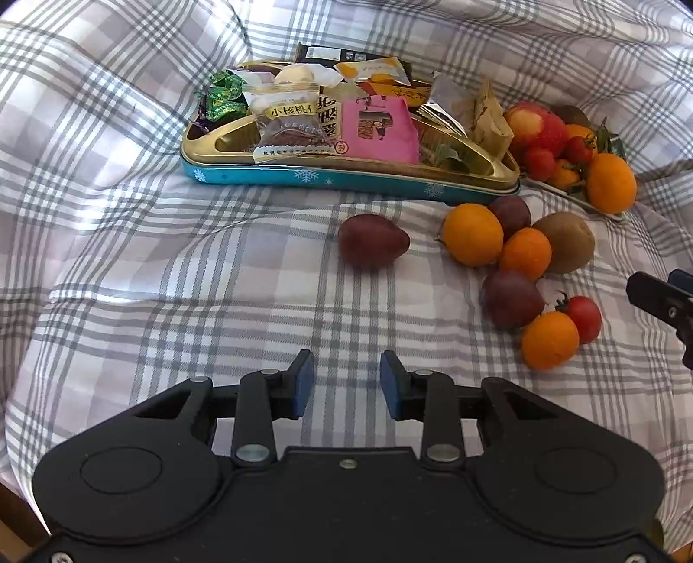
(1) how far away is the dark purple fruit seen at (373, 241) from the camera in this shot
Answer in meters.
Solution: 0.191 meters
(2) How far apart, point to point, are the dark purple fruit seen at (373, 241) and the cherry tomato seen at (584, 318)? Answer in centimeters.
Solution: 15.6 centimeters
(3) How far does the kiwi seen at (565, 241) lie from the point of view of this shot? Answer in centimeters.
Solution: 19.8 centimeters
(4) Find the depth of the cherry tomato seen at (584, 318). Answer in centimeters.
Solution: 17.9 centimeters
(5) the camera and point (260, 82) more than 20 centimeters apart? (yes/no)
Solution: yes
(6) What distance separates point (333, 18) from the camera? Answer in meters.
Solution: 0.289 meters
